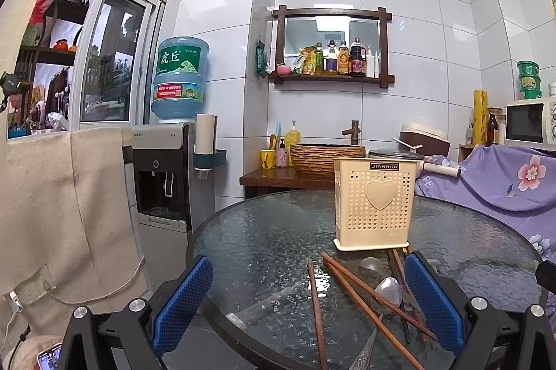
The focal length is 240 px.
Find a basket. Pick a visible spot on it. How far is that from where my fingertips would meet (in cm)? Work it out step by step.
Where the fingertips would meet: at (309, 248), depth: about 13.1 cm
Basket: at (373, 188), depth: about 38.1 cm
Ahead = object depth - fingertip depth = 38.1 - 13.1 = 25.0 cm
Right of the fingertips: about 10.5 cm
Down from the fingertips: about -3.1 cm
Total distance = sqrt(ahead^2 + right^2 + down^2) = sqrt(25.0^2 + 10.5^2 + (-3.1)^2) = 27.3 cm
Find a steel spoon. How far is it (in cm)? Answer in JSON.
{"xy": [388, 288], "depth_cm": 26.6}
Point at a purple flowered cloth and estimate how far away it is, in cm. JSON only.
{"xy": [505, 174], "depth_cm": 83.6}
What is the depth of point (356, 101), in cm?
139.5
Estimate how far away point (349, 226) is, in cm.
39.0
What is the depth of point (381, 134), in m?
1.42
